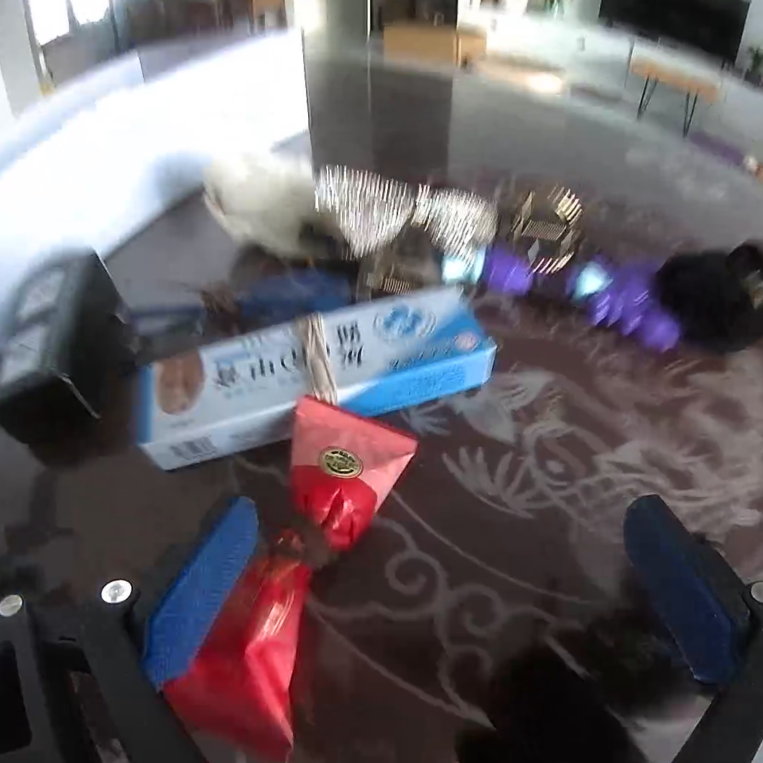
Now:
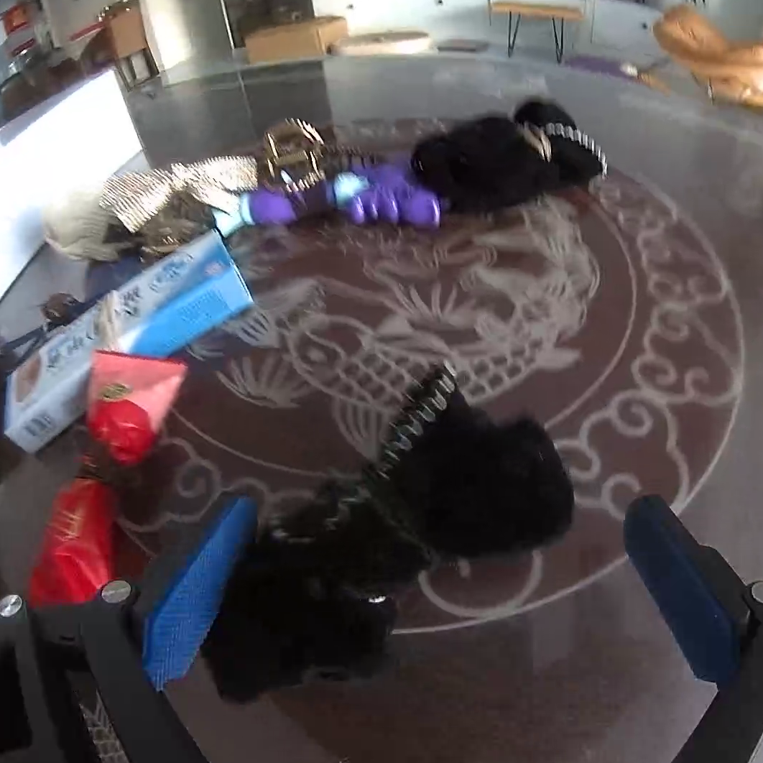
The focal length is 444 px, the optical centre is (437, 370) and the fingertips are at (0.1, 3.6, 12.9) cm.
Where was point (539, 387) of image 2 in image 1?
[735, 543]
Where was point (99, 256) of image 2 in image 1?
[274, 248]
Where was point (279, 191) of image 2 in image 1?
[522, 264]
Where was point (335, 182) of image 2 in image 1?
[579, 273]
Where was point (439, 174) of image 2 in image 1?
[686, 304]
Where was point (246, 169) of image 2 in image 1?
[483, 221]
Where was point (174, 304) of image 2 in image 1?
[413, 367]
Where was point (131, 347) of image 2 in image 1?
[347, 400]
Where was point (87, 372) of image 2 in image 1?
[284, 414]
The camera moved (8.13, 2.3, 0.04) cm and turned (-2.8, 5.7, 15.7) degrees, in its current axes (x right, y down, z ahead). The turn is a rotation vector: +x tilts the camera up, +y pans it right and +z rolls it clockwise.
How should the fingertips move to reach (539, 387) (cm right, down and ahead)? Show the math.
Same point in image 1: (735, 543)
Lens distortion: too large to triangulate
Estimated depth ≈ 15.1 cm
Right of the camera = (x − centre x) × depth / focal length = (539 − 437) × 15.1 / 444 = 3.5 cm
Down from the camera = (y − centre y) × depth / focal length = (387 − 370) × 15.1 / 444 = 0.6 cm
Offset = (right, down, depth) − fingertips = (3.5, 0.6, 15.1) − (0.1, 3.6, 12.9) = (3.4, -3.0, 2.2) cm
Between the fingers? no
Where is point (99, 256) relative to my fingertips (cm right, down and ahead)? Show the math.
Same point in image 1: (274, 248)
Lens distortion: too large to triangulate
Estimated depth ≈ 20.7 cm
Right of the camera ≈ -20.8 cm
Down from the camera ≈ -7.1 cm
Offset = (right, down, depth) − fingertips = (-20.8, -7.1, 20.7) − (0.1, 3.6, 12.9) = (-20.9, -10.7, 7.8) cm
Between the fingers? no
